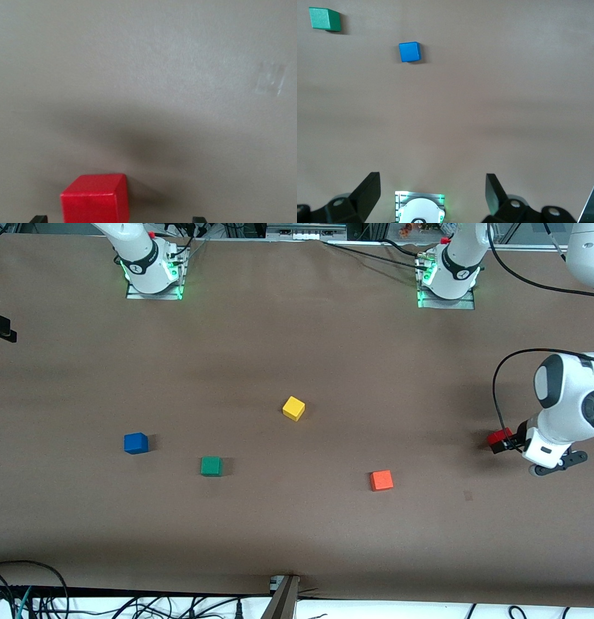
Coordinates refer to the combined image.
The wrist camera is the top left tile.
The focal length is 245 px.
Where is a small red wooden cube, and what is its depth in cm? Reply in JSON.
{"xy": [95, 208], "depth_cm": 20.6}
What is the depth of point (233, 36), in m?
0.216
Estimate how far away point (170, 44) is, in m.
0.223
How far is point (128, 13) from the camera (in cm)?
22.2
